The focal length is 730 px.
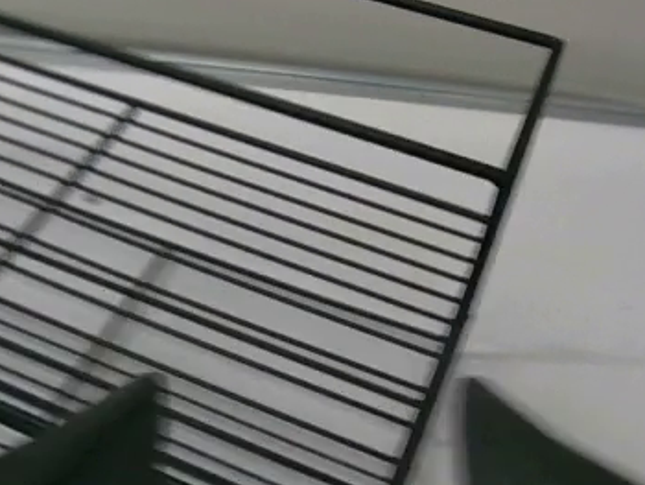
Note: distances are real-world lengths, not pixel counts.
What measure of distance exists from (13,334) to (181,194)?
159 millimetres

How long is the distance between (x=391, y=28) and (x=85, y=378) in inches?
15.04

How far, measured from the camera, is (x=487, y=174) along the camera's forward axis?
243mm

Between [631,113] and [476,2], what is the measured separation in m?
0.17

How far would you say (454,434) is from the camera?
1.439 ft

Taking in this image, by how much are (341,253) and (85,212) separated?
0.19 metres

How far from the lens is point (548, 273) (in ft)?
1.70

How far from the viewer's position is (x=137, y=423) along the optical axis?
129 mm

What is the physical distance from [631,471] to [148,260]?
0.35 m

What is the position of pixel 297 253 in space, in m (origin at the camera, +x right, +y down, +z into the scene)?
(-0.018, 0.009, 0.523)

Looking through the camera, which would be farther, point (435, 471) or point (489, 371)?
point (489, 371)

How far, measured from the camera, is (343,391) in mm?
454

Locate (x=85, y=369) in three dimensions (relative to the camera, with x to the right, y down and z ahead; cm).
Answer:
(-15.0, 8.1, 45.7)

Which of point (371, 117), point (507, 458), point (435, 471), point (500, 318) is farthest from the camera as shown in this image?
point (371, 117)

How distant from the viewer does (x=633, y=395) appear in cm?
45.8

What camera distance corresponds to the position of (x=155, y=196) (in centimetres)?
55.2

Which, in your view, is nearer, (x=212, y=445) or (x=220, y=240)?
(x=212, y=445)

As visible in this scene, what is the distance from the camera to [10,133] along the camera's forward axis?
590mm

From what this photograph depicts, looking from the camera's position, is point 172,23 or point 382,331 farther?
point 172,23

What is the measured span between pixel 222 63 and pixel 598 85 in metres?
0.33

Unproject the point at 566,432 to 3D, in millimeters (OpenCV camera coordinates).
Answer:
(153, 119, 441)

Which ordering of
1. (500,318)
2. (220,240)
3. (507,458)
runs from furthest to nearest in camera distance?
(220,240) → (500,318) → (507,458)

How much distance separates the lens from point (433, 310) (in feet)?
1.63
